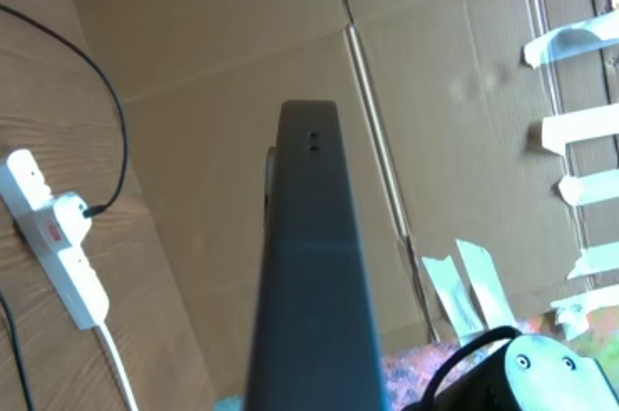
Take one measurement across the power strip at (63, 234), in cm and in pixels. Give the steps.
True size ~ 19.9 cm
Endpoints: (15, 152), (107, 309)
Size in the image = sqrt((107 - 15)**2 + (309 - 152)**2) = 182 px
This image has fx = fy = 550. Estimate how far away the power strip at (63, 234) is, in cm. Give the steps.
Distance = focal length * true size / size in the image = 550 * 19.9 / 182 = 60.1 cm
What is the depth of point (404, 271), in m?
1.026
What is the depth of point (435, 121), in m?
0.950
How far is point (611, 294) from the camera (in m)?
1.022
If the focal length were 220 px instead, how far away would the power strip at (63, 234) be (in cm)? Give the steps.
Distance = focal length * true size / size in the image = 220 * 19.9 / 182 = 24.1 cm
